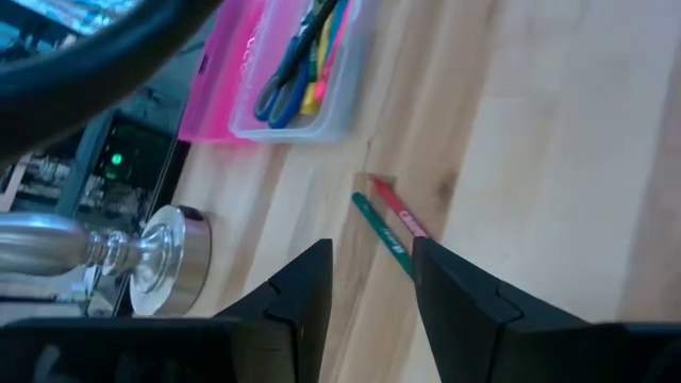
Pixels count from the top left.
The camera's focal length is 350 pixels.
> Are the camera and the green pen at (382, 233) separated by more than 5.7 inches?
Yes
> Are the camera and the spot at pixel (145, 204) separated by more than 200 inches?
No
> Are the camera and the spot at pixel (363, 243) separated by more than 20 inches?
No
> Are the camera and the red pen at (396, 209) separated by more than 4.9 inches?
Yes
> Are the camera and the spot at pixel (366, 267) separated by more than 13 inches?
No
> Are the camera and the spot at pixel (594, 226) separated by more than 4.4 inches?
Yes
